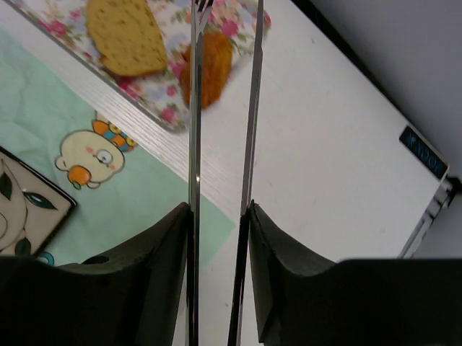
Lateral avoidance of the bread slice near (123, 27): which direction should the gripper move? right
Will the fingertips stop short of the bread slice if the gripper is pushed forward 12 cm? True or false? True
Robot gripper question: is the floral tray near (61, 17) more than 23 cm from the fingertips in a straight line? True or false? True
